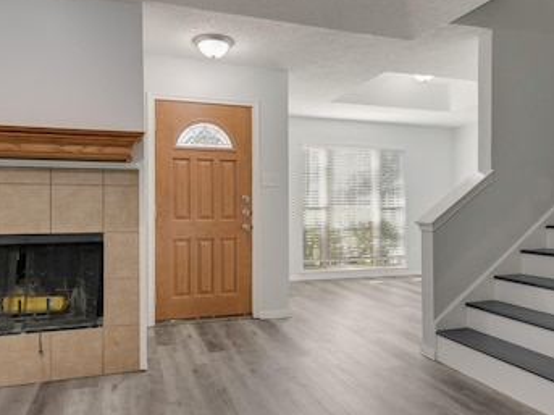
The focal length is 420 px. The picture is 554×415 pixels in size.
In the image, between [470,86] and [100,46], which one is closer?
[100,46]

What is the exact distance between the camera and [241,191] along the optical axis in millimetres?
4087

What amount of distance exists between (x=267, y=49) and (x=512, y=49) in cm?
186

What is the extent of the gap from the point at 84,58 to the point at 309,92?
280cm

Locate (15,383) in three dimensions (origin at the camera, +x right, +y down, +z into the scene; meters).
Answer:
(-1.56, 1.04, 2.44)

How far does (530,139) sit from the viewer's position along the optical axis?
3300 mm

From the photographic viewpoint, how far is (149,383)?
2.52m

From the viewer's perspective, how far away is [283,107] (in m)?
4.16

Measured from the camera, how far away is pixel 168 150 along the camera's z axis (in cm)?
387

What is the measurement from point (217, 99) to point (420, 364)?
2.77 meters

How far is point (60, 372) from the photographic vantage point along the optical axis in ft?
8.30

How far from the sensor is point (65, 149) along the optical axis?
2352mm

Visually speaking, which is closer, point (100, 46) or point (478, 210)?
point (100, 46)

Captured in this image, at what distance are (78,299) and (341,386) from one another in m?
1.71

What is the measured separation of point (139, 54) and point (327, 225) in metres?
4.13

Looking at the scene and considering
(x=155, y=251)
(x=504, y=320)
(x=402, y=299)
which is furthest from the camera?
(x=402, y=299)

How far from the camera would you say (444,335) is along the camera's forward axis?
115 inches

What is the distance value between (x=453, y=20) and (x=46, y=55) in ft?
8.81

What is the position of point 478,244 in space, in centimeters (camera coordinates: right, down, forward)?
(145, 27, 315)

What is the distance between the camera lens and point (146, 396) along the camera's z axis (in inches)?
92.6

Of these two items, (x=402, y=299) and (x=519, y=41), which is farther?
(x=402, y=299)

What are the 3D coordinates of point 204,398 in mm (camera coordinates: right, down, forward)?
(-412, 1060, 2348)

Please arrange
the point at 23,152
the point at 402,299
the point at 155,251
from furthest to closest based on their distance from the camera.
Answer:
the point at 402,299 > the point at 155,251 > the point at 23,152
